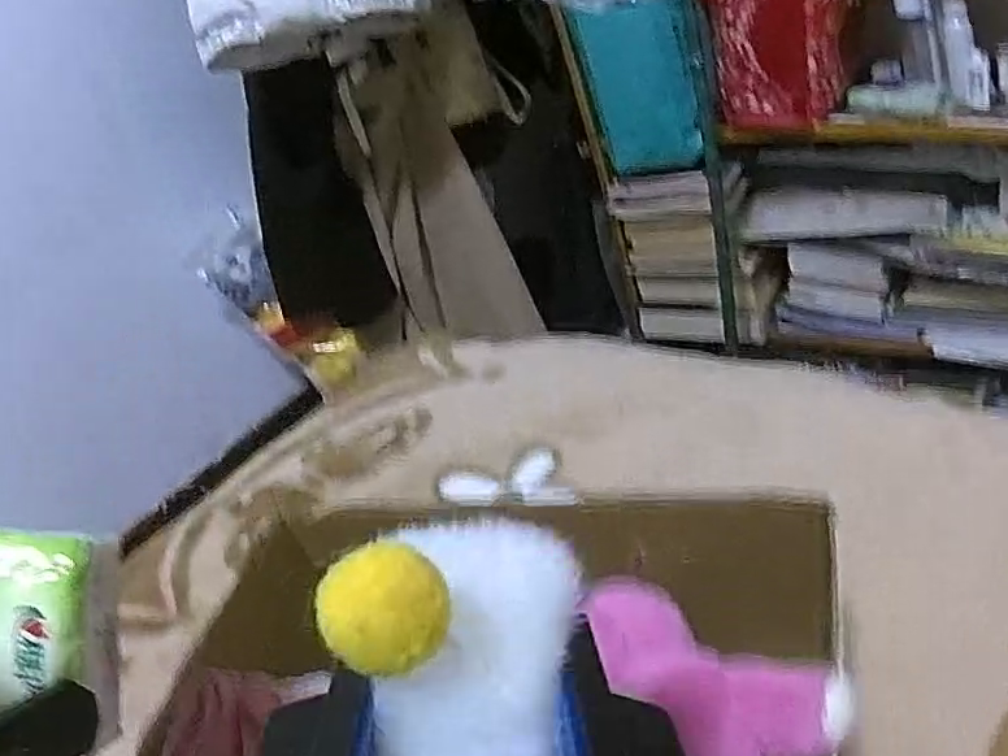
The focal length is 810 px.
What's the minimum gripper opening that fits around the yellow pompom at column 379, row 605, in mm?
Approximately 19mm
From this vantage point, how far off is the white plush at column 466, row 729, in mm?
Approximately 106mm
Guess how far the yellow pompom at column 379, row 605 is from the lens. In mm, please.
Approximately 105mm
